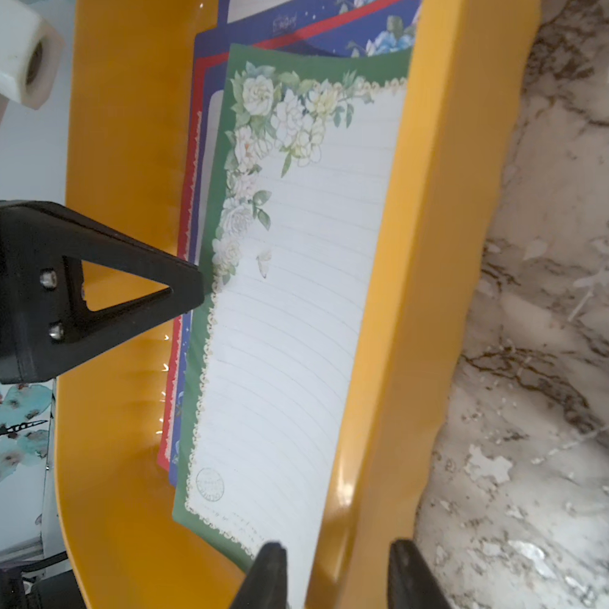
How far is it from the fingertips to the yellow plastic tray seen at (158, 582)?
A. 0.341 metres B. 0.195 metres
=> B. 0.195 metres
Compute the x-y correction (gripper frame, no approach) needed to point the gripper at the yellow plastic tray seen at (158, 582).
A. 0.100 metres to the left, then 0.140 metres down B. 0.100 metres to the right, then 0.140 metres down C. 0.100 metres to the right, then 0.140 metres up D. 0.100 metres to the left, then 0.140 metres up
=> A. 0.100 metres to the left, then 0.140 metres down
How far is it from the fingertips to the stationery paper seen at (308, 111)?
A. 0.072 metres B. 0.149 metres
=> B. 0.149 metres
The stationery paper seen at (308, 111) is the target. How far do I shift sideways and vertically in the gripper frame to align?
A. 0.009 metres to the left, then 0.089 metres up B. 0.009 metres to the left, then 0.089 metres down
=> A. 0.009 metres to the left, then 0.089 metres up
